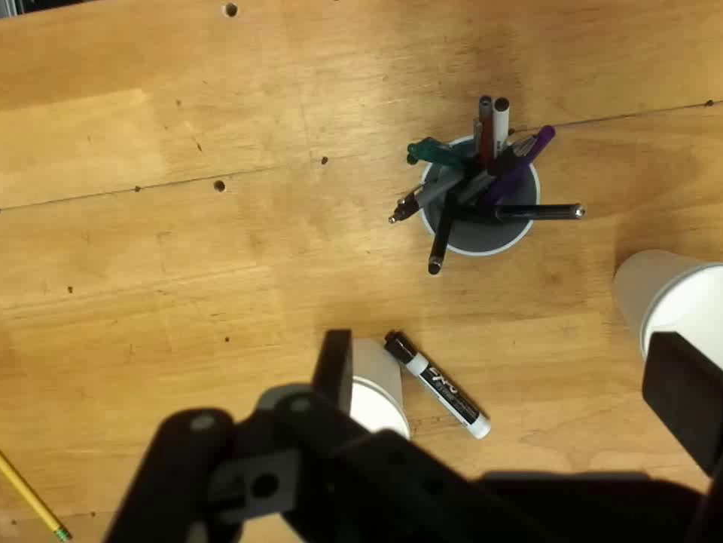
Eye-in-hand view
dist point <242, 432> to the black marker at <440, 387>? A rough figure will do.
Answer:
I'd say 14 inches.
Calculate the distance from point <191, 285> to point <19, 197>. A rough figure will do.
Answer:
It comes to 6 inches.
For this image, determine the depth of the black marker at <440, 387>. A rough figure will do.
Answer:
That's 18 inches.
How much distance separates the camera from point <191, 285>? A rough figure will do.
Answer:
Around 19 inches.
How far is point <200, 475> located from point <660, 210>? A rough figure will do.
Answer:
The distance is about 17 inches.
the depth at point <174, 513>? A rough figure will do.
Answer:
Around 3 inches.
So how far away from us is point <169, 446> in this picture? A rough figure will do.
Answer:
The depth is 4 inches.
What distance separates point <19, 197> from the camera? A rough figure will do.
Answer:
19 inches from the camera.
